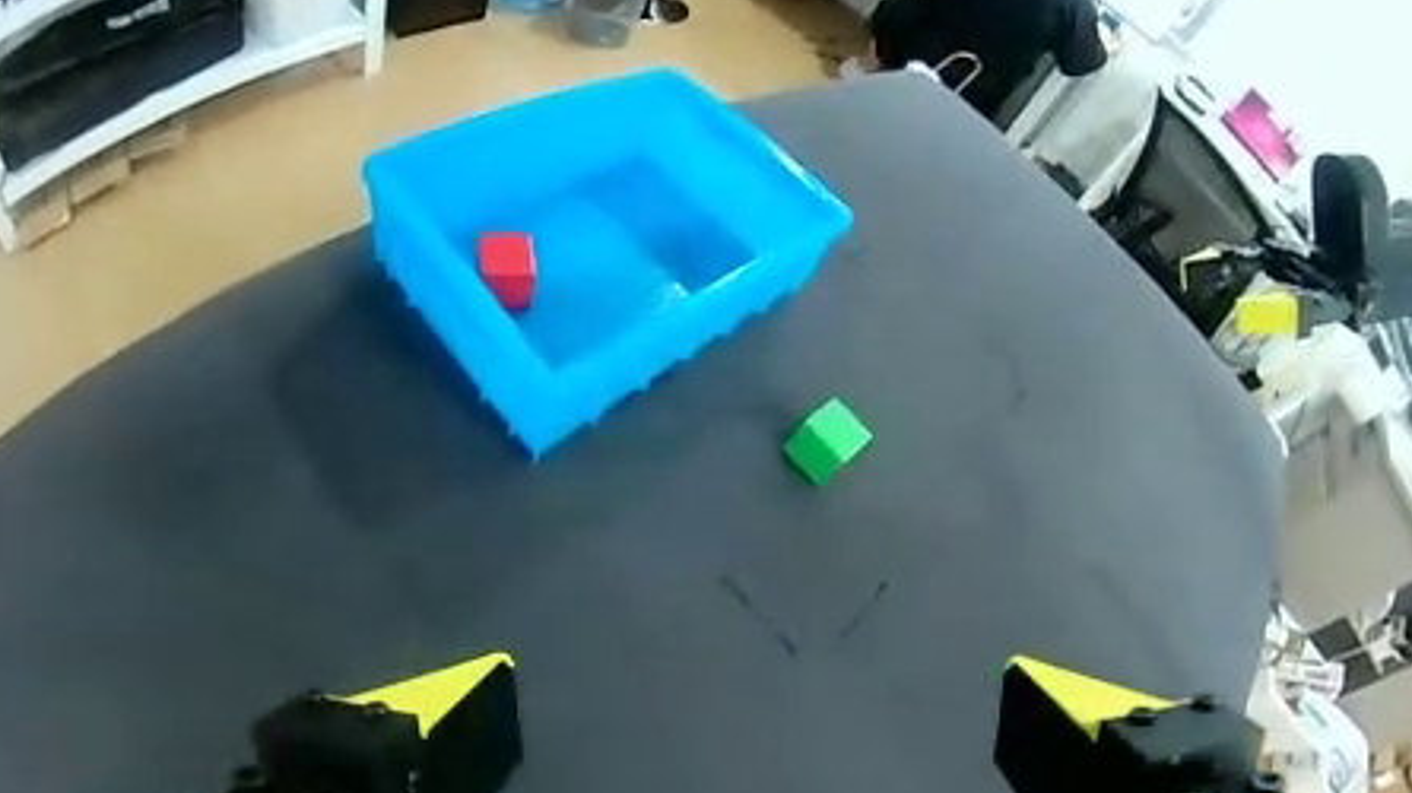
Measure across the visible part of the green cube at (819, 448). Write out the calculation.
Real span ≈ 4.2 cm
Endpoints: (797, 469), (856, 416)
Apparent span = √((856 - 797)² + (469 - 416)²) = 79 px
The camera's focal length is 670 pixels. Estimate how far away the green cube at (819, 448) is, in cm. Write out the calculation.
Depth = focal length × real span / apparent span = 670 × 4.2 / 79 = 35.6 cm
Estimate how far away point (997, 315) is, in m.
0.516
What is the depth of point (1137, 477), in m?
0.484
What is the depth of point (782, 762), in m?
0.270
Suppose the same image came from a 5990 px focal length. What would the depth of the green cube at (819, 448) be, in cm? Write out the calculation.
Depth = focal length × real span / apparent span = 5990 × 4.2 / 79 = 318.5 cm
